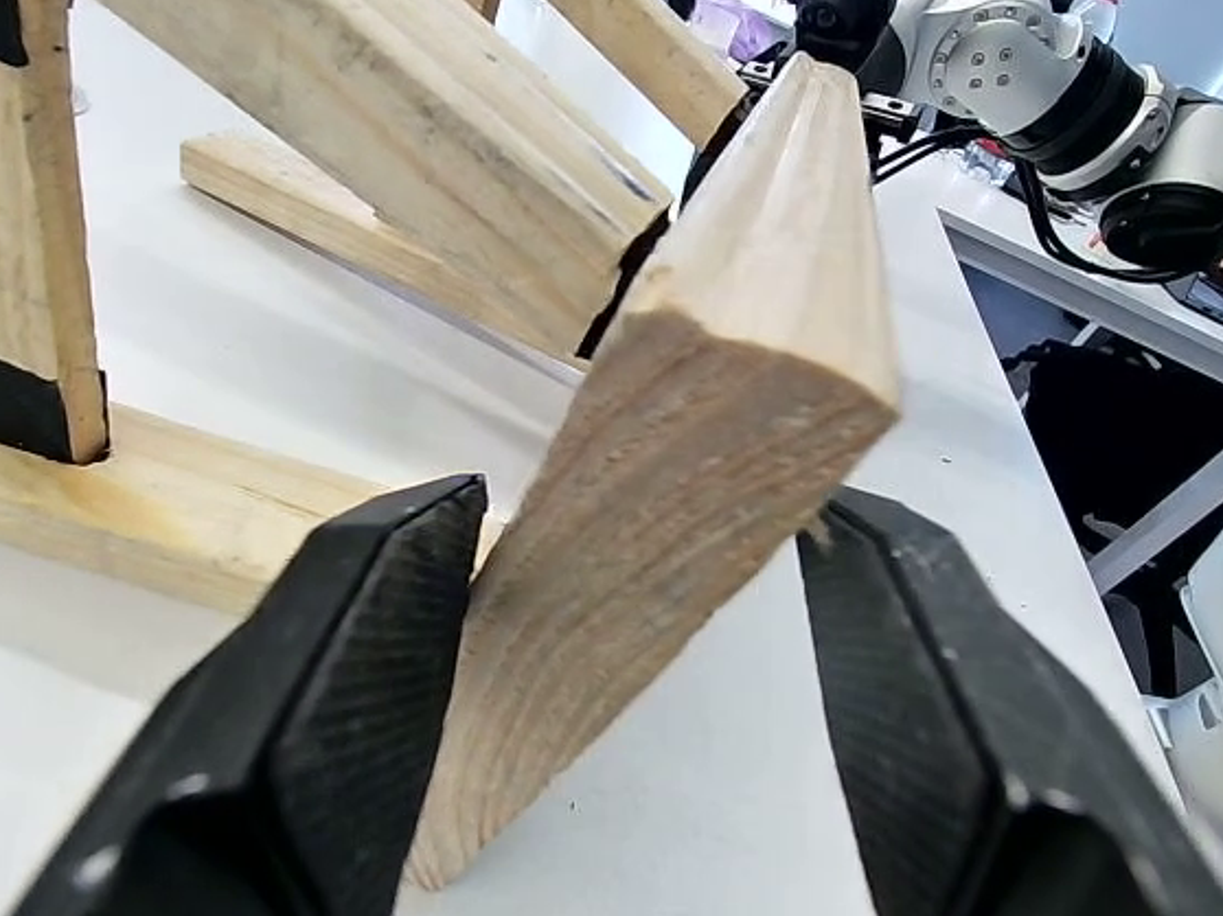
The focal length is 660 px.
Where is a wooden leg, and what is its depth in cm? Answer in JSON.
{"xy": [737, 391], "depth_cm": 6.3}
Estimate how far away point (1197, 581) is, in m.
0.26
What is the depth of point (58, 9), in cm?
9.7
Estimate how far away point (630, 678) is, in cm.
8.7
